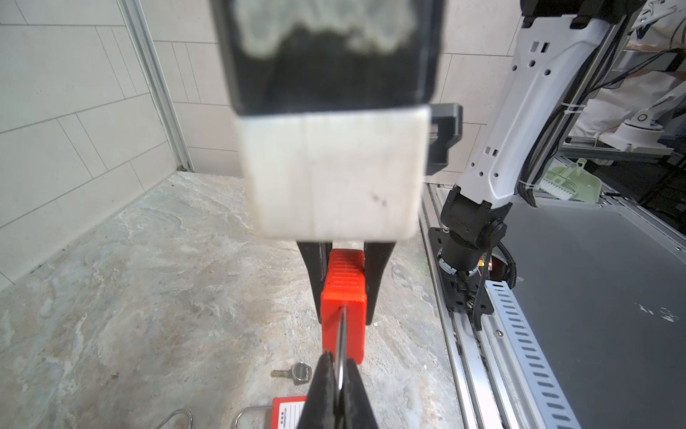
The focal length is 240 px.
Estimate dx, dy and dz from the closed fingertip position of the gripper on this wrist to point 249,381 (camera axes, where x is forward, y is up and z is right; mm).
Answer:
(213, -132, -103)

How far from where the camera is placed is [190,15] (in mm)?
571

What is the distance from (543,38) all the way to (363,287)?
0.325 metres

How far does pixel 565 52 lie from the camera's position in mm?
243

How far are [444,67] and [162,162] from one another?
2.629 ft

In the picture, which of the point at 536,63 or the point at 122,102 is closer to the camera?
the point at 536,63

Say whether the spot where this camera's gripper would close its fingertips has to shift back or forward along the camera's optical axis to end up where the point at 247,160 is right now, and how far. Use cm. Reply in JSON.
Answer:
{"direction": "back", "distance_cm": 5.5}

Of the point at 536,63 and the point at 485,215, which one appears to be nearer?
the point at 536,63

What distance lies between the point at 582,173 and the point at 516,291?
1.870 feet

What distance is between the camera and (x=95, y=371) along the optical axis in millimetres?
312

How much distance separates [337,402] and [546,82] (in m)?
0.360

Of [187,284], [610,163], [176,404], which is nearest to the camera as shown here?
[176,404]

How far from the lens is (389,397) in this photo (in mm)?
299

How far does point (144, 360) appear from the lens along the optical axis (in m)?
0.323

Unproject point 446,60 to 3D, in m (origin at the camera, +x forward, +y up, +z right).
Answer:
(0.550, 0.359, 0.266)

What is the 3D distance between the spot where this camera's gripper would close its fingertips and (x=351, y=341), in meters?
0.023

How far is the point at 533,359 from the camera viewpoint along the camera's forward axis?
33.3 cm

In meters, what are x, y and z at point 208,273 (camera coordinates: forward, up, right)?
(0.440, -0.077, -0.224)

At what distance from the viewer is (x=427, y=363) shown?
0.330m

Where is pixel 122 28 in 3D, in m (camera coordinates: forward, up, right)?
(0.565, 0.442, -0.490)

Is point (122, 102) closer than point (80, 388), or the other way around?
point (80, 388)

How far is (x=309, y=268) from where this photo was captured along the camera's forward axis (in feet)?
0.411

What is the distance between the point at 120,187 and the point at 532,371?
89.3cm

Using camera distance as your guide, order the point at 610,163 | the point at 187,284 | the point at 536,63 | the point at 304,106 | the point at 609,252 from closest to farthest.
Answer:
the point at 304,106, the point at 536,63, the point at 187,284, the point at 609,252, the point at 610,163

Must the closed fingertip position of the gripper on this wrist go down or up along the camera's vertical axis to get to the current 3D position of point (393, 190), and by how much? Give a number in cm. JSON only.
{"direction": "up", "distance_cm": 5.7}

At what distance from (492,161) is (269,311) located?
1.260 ft

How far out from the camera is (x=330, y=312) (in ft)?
0.359
